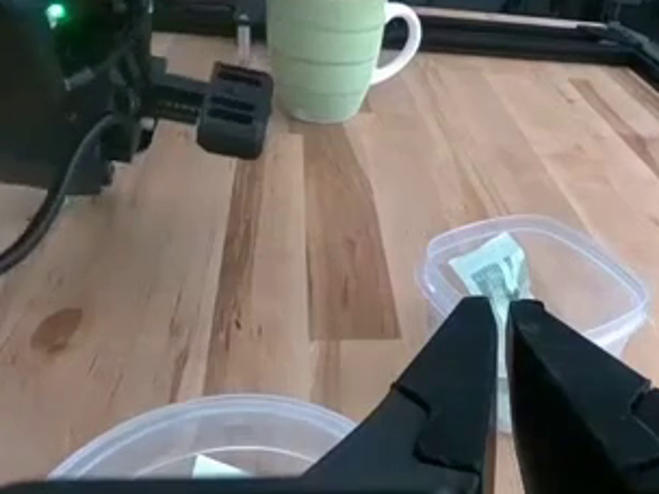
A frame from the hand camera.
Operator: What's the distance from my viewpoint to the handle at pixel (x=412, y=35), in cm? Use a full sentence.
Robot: The distance between the lens and the handle at pixel (x=412, y=35) is 54.9 cm.
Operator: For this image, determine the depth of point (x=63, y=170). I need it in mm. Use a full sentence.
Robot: Point (x=63, y=170) appears at a camera distance of 291 mm.
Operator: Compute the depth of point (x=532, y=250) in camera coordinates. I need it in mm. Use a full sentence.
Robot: Measured from the camera, point (x=532, y=250) is 324 mm away.
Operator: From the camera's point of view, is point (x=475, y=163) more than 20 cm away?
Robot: Yes
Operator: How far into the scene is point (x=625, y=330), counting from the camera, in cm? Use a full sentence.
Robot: In camera coordinates, point (x=625, y=330) has a depth of 26.1 cm.
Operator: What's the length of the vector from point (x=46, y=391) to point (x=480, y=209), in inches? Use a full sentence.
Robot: The 3D distance between point (x=46, y=391) and point (x=480, y=209) comes to 10.6 in.
